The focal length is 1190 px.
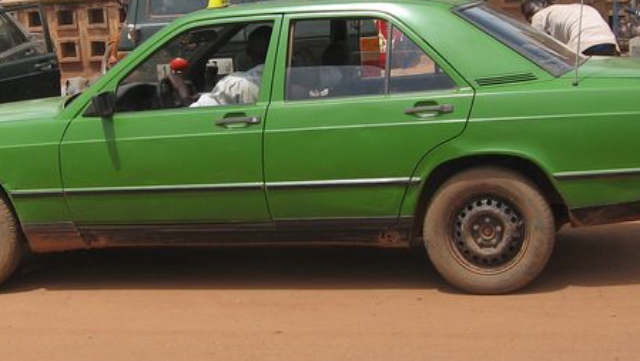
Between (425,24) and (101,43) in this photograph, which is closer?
(425,24)

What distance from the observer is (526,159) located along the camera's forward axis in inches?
233

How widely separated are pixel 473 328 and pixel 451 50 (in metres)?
1.43

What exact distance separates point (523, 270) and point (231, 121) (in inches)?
65.5

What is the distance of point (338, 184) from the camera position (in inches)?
239

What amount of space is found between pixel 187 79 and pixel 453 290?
1923 millimetres

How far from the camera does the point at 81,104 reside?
636 cm

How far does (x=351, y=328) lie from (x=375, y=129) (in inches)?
39.8

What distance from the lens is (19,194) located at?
6.43 metres

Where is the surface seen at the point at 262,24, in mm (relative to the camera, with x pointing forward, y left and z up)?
(6370, 308, 841)

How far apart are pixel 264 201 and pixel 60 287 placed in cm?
142

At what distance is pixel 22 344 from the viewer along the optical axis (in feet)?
18.9

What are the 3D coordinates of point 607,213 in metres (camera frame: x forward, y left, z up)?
(5.97, -1.43, -0.16)

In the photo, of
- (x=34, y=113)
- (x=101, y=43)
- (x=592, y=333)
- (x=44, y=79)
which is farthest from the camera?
(x=101, y=43)

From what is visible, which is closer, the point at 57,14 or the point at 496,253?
the point at 496,253

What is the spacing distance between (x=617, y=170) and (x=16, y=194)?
3168 mm

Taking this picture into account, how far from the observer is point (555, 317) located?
5.73 metres

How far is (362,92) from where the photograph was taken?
6120 mm

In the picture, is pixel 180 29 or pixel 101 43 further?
pixel 101 43

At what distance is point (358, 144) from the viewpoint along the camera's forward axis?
6016 millimetres

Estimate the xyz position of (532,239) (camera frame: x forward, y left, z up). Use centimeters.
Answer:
(595, -105, -29)

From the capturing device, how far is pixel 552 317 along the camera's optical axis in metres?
5.73

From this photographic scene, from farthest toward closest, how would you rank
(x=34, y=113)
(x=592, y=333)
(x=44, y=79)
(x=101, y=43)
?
(x=101, y=43), (x=44, y=79), (x=34, y=113), (x=592, y=333)
